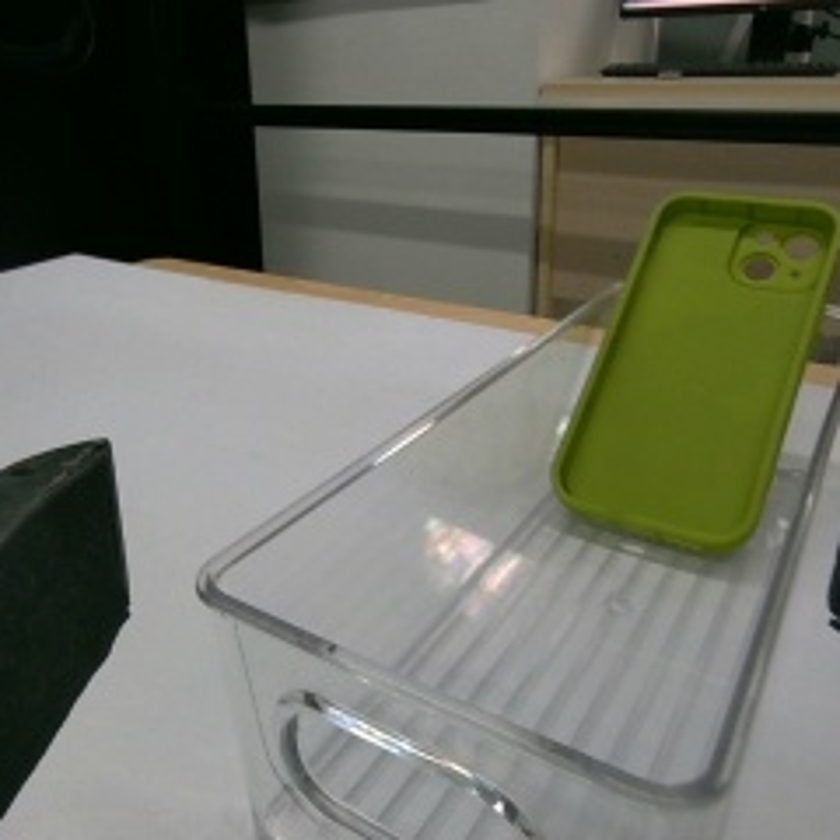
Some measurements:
Question: Looking at the picture, what's the actual width of the green phone case (mm)? A rough figure will do.
Answer: 75 millimeters

